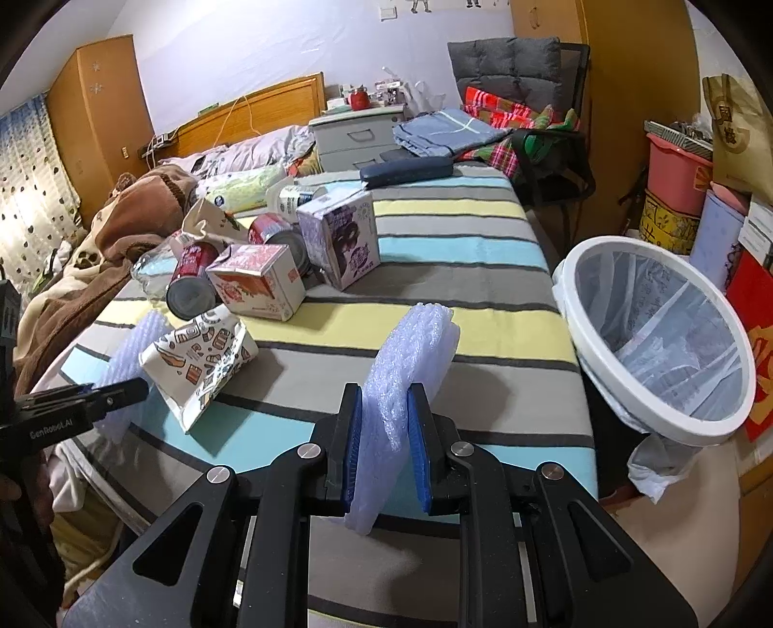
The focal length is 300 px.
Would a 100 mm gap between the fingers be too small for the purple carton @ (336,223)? No.
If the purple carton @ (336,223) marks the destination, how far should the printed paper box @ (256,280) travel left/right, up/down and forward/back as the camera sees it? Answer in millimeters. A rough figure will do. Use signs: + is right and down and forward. (58, -42, 8)
